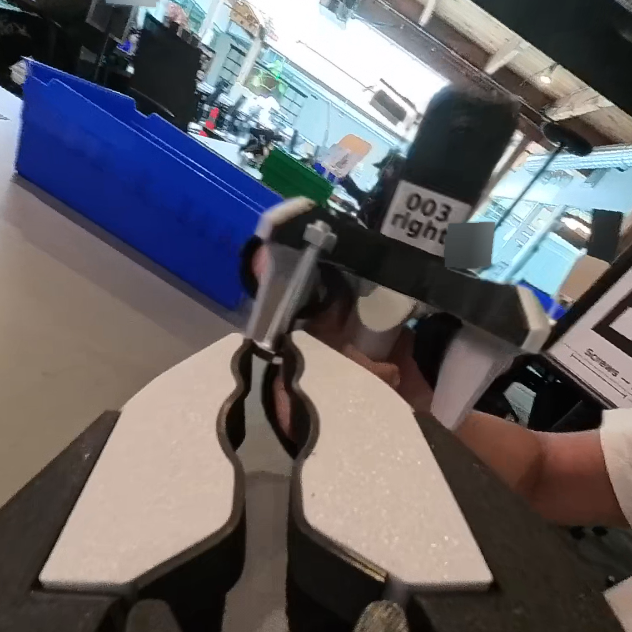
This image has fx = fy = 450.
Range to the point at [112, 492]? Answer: roughly 69mm
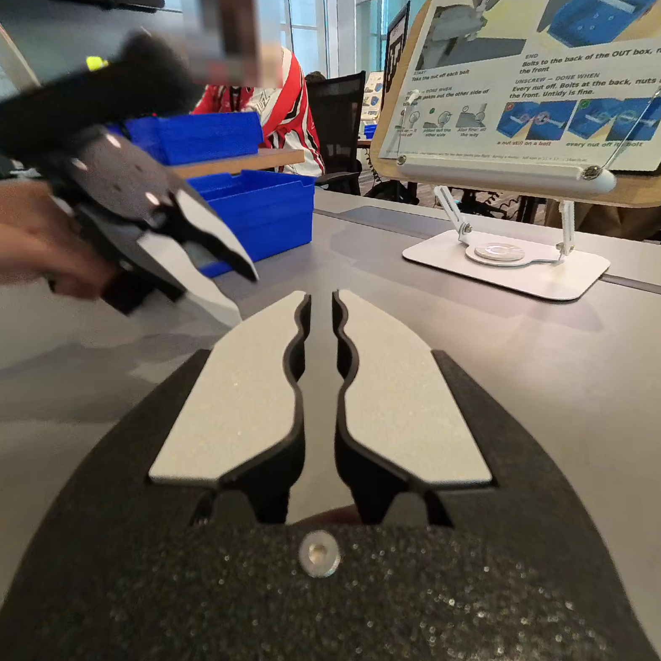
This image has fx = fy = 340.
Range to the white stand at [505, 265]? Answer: roughly 436mm
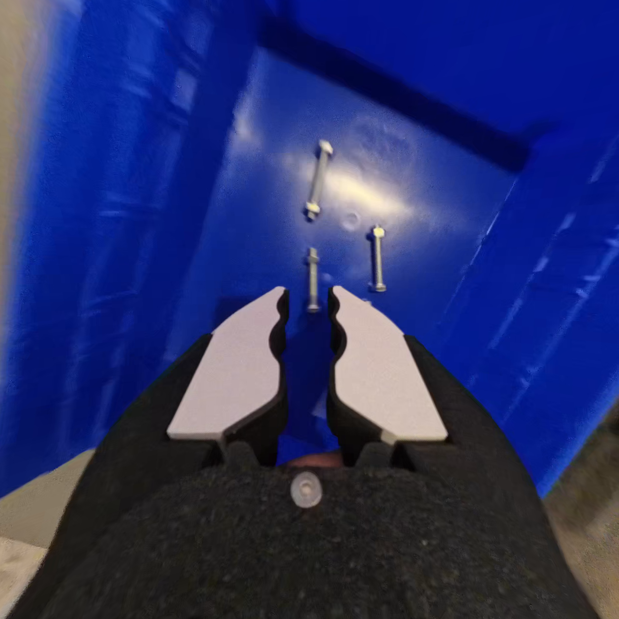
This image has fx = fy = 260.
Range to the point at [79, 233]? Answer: roughly 100mm
